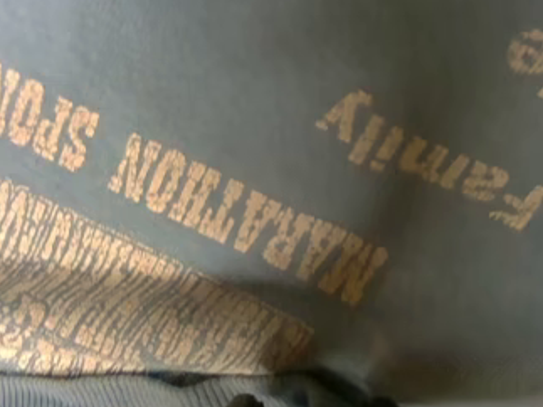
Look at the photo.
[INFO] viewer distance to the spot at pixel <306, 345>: 0.10 meters.
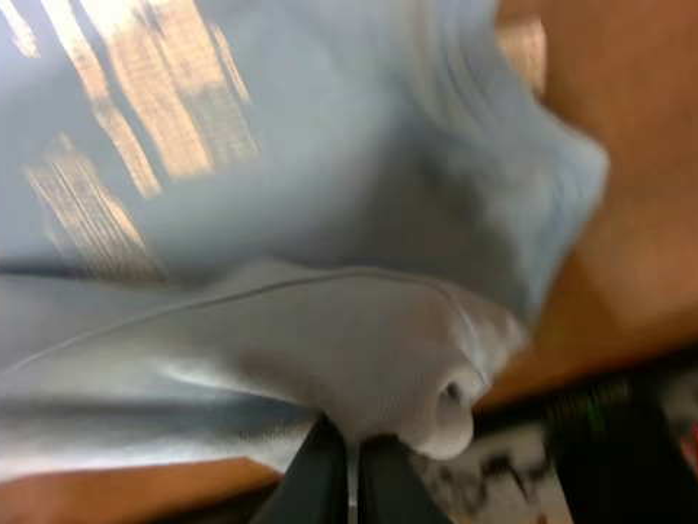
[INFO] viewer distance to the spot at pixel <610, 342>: 0.26 meters.
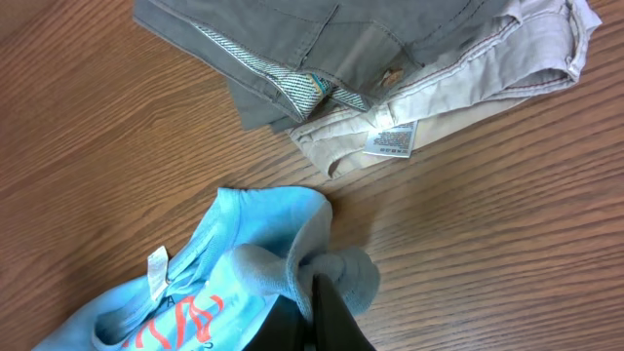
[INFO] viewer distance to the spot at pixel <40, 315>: 0.39 meters.
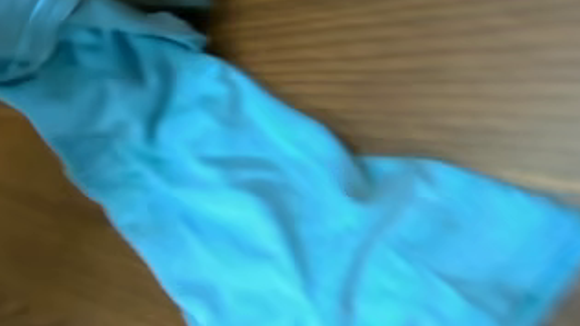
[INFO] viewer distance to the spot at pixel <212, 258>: 0.37 meters.
